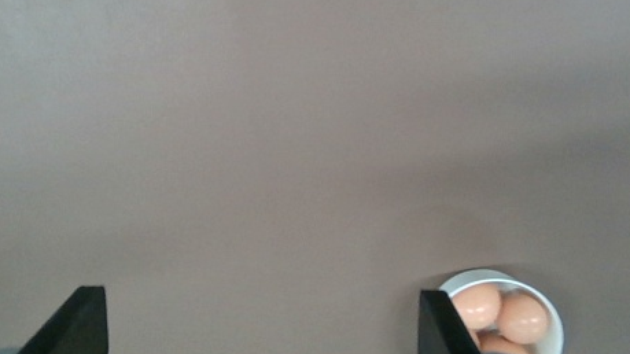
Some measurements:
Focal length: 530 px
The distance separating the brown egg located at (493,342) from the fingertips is 38.2cm.
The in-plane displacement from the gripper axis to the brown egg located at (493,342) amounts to 18.2cm to the right and 18.2cm down.
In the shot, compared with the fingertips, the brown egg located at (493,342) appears lower.
